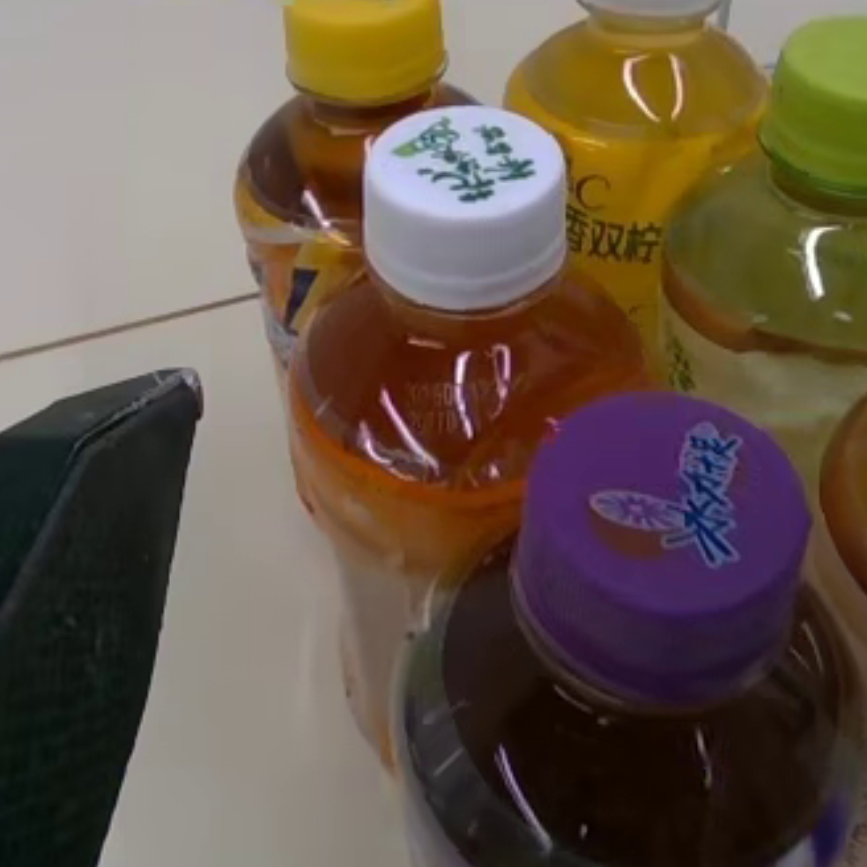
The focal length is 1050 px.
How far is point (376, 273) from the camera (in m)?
0.15
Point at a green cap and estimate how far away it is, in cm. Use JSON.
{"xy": [863, 88], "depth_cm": 16.0}
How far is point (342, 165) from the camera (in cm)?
20.1
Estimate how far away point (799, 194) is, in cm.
17.3
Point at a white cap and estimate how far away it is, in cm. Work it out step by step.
Pixel: (461, 181)
Opposite edges: (366, 208), (564, 208)
Size in the image = 564 - 366 = 198 px
True size ≈ 2.8 cm
Distance from the camera = focal length * true size / size in the image = 1050 * 2.8 / 198 = 14.8 cm
